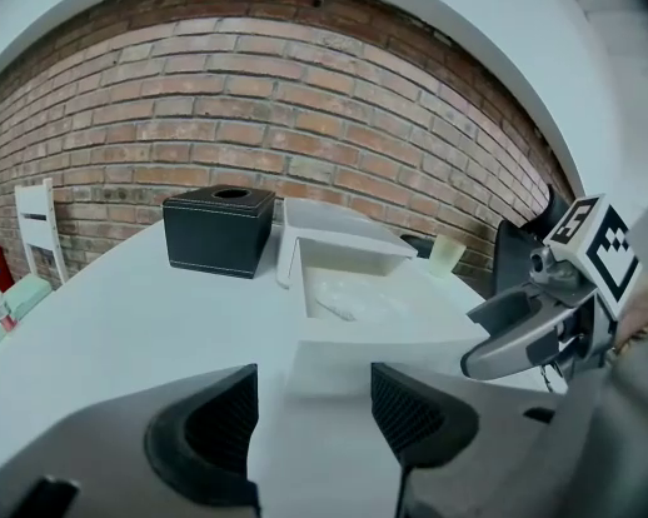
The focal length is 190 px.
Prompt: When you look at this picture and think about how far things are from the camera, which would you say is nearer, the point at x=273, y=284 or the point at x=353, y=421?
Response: the point at x=353, y=421

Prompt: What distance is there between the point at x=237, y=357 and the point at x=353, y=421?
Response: ~0.105 m

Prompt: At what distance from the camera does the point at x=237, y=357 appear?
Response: ~0.134 m

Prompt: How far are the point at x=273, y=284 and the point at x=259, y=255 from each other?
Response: ~0.055 m

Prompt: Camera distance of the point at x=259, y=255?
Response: ~0.271 m

